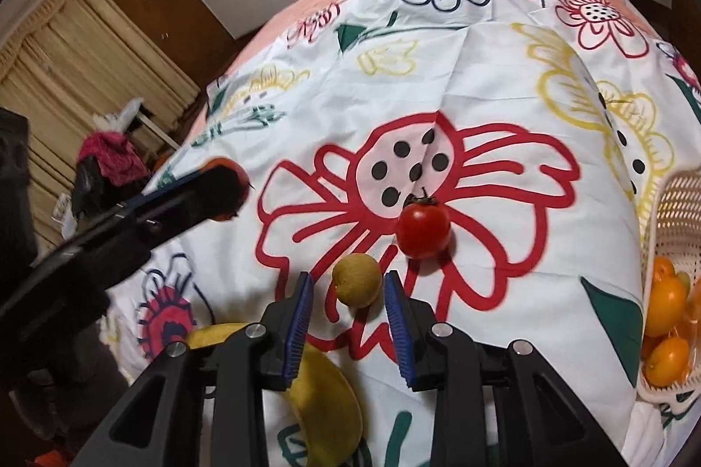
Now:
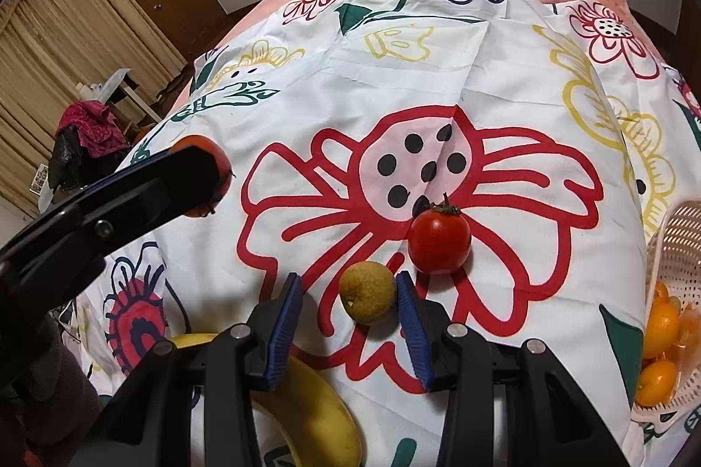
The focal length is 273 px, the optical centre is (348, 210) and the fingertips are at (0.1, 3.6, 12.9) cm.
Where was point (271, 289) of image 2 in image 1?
[285, 284]
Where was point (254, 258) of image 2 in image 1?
[270, 259]
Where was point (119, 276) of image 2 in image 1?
[151, 285]
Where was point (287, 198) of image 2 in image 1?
[296, 206]
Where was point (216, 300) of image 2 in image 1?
[238, 296]
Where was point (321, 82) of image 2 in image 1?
[321, 103]
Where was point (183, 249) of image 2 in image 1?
[209, 256]
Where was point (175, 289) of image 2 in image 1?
[202, 289]
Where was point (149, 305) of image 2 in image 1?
[178, 309]
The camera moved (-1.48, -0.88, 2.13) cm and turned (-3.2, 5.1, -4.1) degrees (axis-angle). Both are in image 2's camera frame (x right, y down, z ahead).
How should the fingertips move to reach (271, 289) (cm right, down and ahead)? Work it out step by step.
In image 1: (285, 284)
Lens distortion: small
Without the rotation = (285, 284) rotated by (3.2, -5.1, 4.1) degrees = (255, 264)
Shift in y = 264 - 289 = -25 px
Pixels from centre = 264 - 210 = 54 px
Depth = (focal length × move down - pixels from centre × move ahead) / shift = (273 × (-0.88) - 54 × 2.13) / (-25) = (-240.24 - 115.02) / (-25) = -355.26 / (-25) = 14.2 cm
Right of the camera ≈ -4.2 cm
Down from the camera ≈ 4.4 cm
From the fingertips = (right, down, depth) - fingertips = (-4.2, 4.4, 14.2) - (0.1, 3.6, 12.9) = (-4.3, 0.8, 1.3) cm
Between the fingers? maybe
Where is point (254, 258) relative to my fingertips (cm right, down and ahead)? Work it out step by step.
In image 1: (270, 259)
Lens distortion: small
Without the rotation = (270, 259) rotated by (3.2, -5.1, 4.1) degrees = (241, 238)
Shift in y = 238 - 258 = -20 px
Pixels from centre = 238 - 210 = 28 px
Depth = (focal length × move down - pixels from centre × move ahead) / shift = (273 × (-0.88) - 28 × 2.13) / (-20) = (-240.24 - 59.64) / (-20) = -299.88 / (-20) = 15.0 cm
Right of the camera ≈ -5.4 cm
Down from the camera ≈ 2.8 cm
From the fingertips = (right, down, depth) - fingertips = (-5.4, 2.8, 15.0) - (0.1, 3.6, 12.9) = (-5.5, -0.8, 2.1) cm
Between the fingers? no
